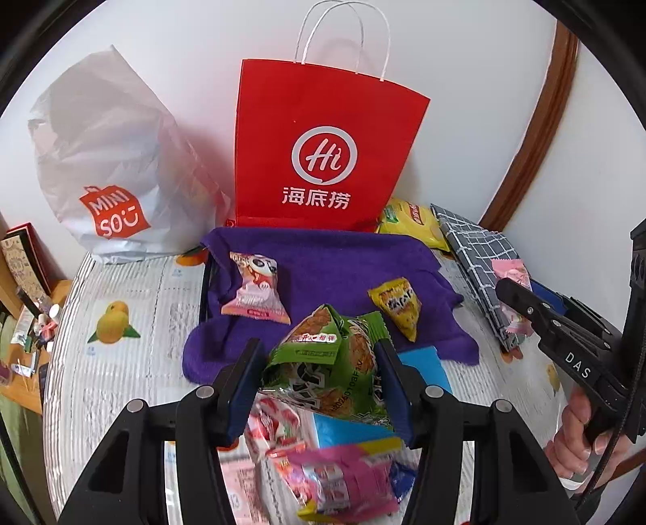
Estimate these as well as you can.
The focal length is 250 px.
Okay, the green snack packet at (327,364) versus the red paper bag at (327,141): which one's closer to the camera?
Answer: the green snack packet
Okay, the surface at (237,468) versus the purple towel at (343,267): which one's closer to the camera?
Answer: the surface at (237,468)
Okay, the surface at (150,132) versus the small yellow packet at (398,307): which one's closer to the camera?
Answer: the surface at (150,132)
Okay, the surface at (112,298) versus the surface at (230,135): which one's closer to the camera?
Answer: the surface at (112,298)
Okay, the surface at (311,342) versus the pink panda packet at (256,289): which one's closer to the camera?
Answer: the surface at (311,342)
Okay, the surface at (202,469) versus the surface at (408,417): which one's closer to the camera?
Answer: the surface at (202,469)
